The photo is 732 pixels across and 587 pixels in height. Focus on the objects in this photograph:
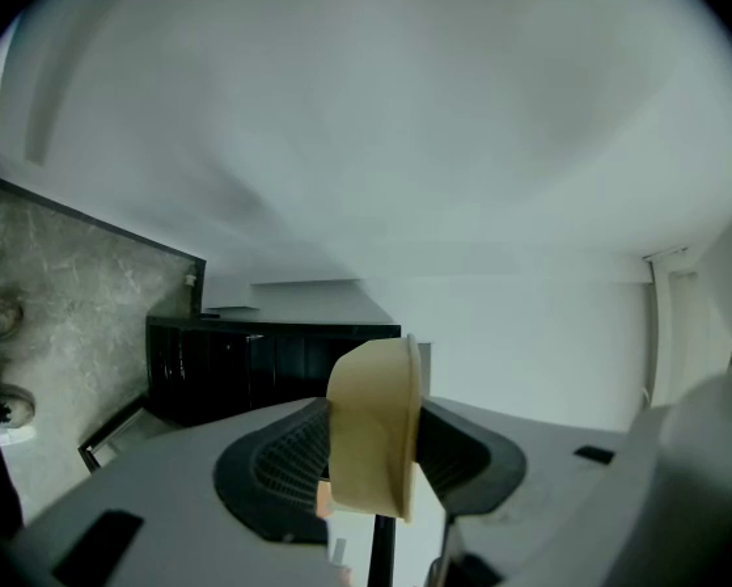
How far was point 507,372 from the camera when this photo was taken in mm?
691

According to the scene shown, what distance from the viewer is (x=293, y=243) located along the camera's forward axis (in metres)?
0.77

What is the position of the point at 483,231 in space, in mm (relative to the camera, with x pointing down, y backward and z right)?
(-225, -632, 421)

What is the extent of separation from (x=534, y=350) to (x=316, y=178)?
1.02m

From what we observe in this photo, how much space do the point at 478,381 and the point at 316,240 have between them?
87.7 centimetres

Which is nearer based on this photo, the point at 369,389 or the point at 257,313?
the point at 369,389

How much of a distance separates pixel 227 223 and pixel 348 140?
0.53m

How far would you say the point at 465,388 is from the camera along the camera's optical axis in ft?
2.34

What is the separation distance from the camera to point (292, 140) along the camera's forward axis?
31.7 centimetres

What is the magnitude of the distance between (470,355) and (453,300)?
235 mm

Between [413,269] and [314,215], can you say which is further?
[413,269]

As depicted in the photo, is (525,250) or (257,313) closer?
(525,250)

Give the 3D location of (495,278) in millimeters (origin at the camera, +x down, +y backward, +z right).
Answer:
(-64, -722, 529)

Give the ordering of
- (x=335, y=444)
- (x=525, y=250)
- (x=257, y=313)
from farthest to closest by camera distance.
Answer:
(x=257, y=313) → (x=525, y=250) → (x=335, y=444)

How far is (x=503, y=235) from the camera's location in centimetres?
63.9

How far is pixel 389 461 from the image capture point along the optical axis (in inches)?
3.53

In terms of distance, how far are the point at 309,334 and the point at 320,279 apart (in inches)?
14.00

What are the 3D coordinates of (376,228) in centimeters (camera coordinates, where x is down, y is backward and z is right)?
(-22.5, -66.6, 3.6)

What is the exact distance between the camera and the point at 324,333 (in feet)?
1.53

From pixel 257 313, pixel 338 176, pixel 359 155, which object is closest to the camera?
pixel 359 155

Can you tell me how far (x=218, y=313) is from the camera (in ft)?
2.82

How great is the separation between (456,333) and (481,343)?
0.12m

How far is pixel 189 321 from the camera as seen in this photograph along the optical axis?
0.55 metres
